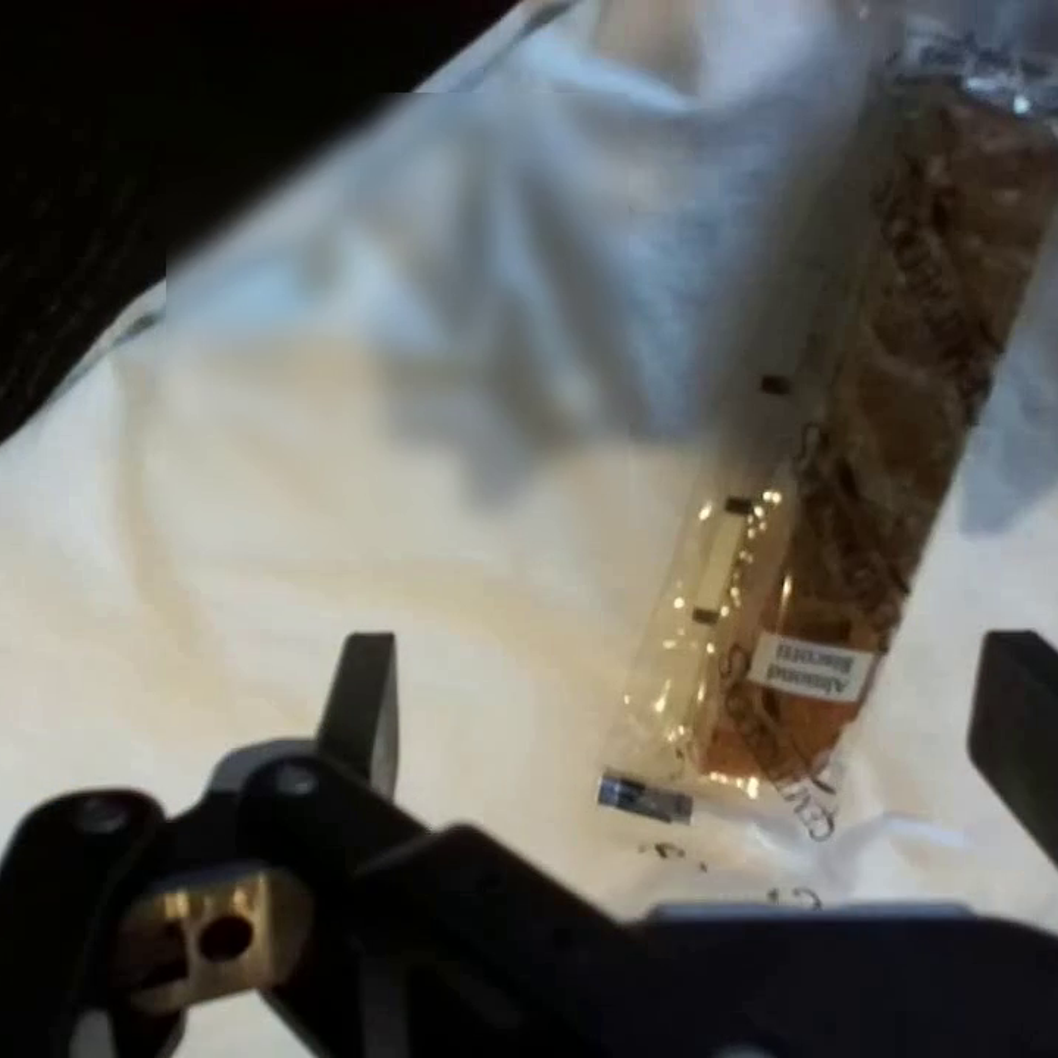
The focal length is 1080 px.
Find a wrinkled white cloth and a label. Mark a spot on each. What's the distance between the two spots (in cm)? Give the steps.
Wrinkled white cloth: at (375, 435), depth ≈ 20.4 cm
Label: at (813, 670), depth ≈ 19.5 cm
Offset in the image plane ≈ 9.1 cm
Depth offset = 20.4 − 19.5 = 0.9 cm
Distance = √(offset in the image plane² + depth offset²) = √(9.1² + 0.9²) = 9.1 cm
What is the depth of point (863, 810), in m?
0.215
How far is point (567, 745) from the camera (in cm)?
22.3
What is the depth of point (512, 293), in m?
0.191
